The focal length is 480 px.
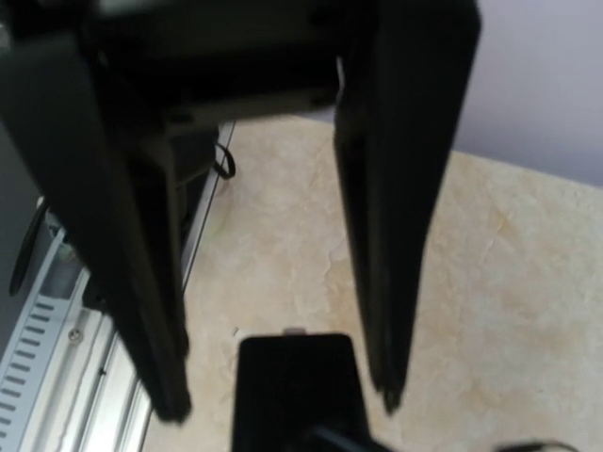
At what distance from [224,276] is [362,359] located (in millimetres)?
137

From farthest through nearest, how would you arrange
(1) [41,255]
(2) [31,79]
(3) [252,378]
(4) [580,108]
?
1. (4) [580,108]
2. (1) [41,255]
3. (3) [252,378]
4. (2) [31,79]

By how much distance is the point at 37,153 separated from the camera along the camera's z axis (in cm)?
7.5

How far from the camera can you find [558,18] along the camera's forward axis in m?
0.429

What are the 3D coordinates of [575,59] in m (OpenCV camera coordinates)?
(0.302, -0.181, 0.463)

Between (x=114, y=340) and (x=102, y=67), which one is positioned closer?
(x=102, y=67)

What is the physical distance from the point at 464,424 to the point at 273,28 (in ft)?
1.242

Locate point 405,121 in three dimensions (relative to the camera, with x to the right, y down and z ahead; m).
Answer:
(0.019, -0.018, 0.080)

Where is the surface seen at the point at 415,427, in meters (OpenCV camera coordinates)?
(0.096, 0.162, 0.364)

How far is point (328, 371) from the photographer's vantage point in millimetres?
95

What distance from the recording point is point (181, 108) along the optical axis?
116 mm

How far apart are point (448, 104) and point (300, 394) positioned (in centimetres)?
6.0

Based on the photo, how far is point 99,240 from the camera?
0.081 metres

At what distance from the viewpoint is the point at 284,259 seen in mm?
433

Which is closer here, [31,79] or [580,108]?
[31,79]

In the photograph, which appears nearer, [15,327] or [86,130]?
[86,130]

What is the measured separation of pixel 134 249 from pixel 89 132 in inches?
0.87

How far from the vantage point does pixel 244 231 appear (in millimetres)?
444

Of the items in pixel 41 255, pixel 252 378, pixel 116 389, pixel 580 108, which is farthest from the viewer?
pixel 580 108

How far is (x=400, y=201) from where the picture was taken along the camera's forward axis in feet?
0.277

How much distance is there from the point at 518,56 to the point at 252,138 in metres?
0.302

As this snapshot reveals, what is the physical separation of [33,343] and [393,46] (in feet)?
1.253

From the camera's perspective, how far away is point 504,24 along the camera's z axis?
446mm
